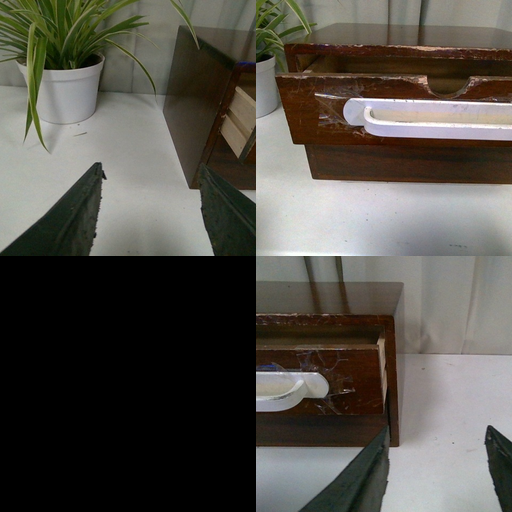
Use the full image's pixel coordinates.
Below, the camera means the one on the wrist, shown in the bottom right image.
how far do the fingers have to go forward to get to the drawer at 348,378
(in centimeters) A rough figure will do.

Roughly 12cm.

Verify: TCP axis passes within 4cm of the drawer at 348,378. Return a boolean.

false

